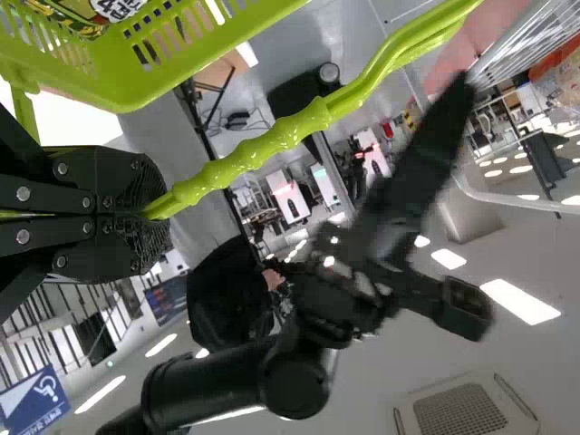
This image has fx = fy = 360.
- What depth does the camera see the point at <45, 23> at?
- 31.6 cm, roughly.
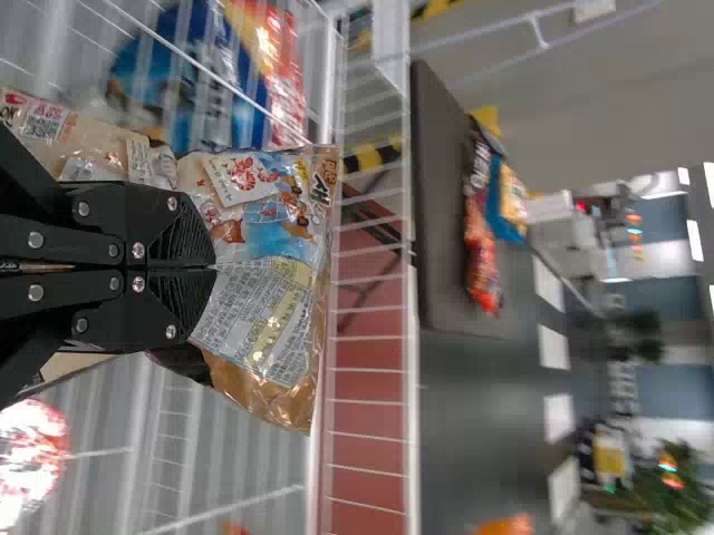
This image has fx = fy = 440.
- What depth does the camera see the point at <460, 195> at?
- 135.7 cm, roughly.
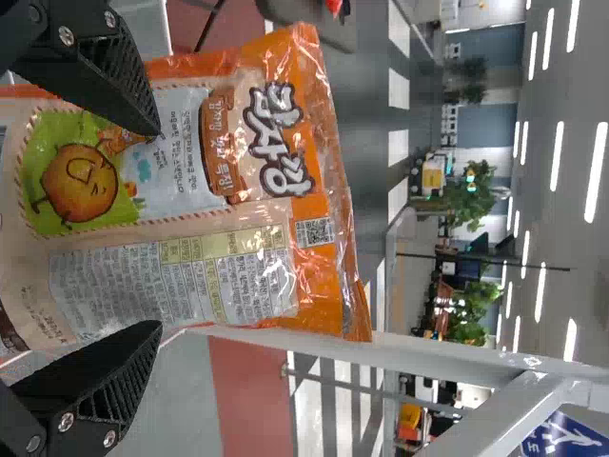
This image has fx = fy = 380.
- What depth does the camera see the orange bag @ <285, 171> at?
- 19.0 cm, roughly.
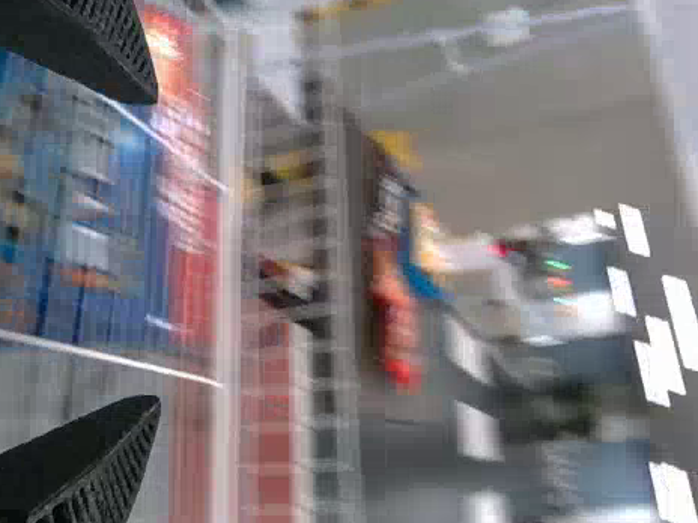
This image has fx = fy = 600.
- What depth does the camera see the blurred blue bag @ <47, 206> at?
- 41.3 cm, roughly.
